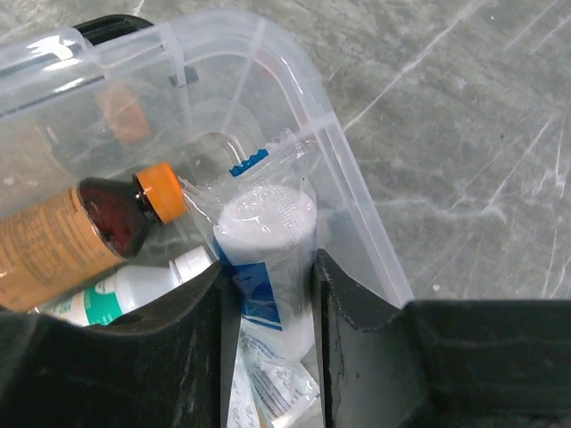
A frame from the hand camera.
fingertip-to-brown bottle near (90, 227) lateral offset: left: 9 centimeters
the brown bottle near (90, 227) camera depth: 15 centimeters
